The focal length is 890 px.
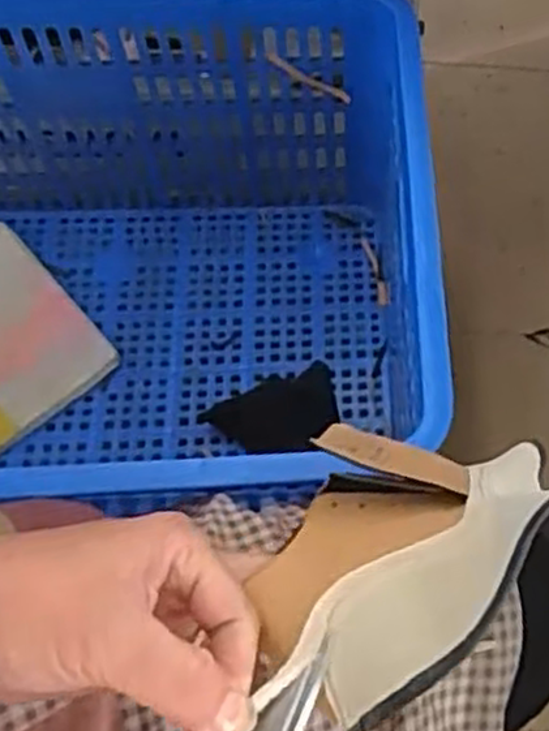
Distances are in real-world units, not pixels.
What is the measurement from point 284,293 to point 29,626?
640 millimetres

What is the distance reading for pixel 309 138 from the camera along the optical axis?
2.776ft

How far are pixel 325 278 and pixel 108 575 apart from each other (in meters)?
0.627

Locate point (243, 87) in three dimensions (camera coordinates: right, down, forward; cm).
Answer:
(-2.6, -25.4, 80.1)

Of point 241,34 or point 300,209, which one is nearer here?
point 241,34

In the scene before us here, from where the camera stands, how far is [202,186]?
3.103 feet

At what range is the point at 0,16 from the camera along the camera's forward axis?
0.731 meters

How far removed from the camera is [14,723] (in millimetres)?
419

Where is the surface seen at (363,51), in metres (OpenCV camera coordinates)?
(0.076, -0.268, 0.730)

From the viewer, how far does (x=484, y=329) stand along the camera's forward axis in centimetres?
120.3

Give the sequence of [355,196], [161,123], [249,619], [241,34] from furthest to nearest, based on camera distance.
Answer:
[355,196] > [161,123] > [241,34] > [249,619]

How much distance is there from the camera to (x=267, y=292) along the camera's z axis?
2.989ft

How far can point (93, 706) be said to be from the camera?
0.416 metres

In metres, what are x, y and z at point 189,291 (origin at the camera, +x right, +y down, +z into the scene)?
(-0.082, -0.079, 0.921)

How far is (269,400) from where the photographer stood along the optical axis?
0.841 m

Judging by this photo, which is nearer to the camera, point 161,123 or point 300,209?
point 161,123

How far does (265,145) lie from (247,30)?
146mm

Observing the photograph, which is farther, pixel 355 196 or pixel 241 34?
pixel 355 196

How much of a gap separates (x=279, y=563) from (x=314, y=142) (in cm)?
57.4

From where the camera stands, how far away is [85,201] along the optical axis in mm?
952

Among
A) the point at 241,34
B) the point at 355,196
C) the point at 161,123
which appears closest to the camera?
the point at 241,34

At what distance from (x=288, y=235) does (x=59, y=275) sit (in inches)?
9.15

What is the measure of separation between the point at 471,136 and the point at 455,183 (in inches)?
3.65
